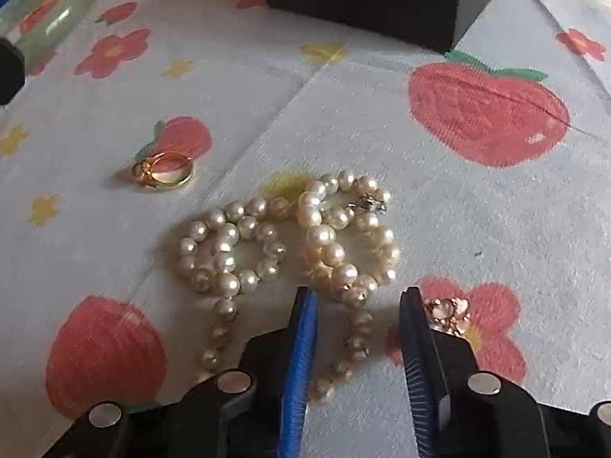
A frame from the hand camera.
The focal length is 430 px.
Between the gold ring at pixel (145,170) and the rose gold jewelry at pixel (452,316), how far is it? The gold ring at pixel (145,170) lies at a distance from the rose gold jewelry at pixel (452,316) of about 13.0 centimetres.
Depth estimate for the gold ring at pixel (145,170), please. Judging by eye, the gold ring at pixel (145,170) is 16.1 centimetres from the camera.
